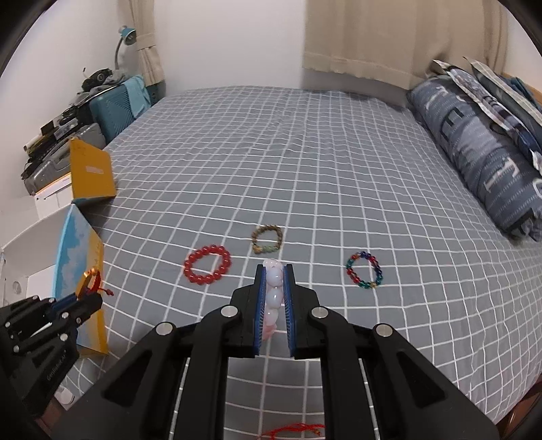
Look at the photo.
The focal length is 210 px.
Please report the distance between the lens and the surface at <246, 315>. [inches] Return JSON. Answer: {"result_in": 3.0}
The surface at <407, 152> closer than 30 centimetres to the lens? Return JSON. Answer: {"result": false}
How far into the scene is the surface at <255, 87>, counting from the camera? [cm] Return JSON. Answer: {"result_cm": 92.1}
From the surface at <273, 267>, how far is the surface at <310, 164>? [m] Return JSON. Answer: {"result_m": 0.453}
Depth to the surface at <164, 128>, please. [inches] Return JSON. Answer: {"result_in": 28.4}
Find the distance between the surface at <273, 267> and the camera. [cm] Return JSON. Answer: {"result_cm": 12.0}
